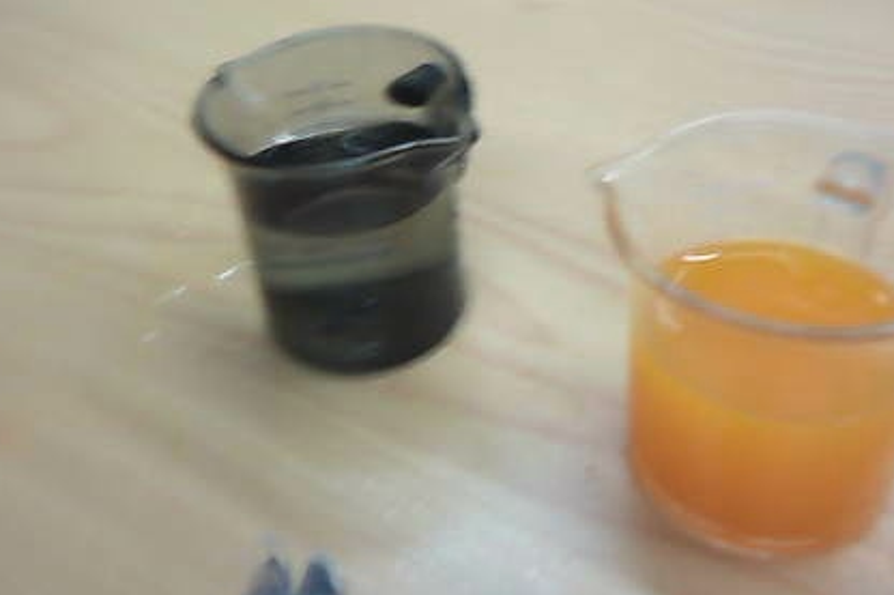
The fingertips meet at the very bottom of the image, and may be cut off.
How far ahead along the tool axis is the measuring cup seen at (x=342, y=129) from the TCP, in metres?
0.148m.
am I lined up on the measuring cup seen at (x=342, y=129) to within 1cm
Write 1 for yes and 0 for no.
0
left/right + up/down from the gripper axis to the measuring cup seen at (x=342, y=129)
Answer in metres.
Left by 0.006m, then down by 0.027m.
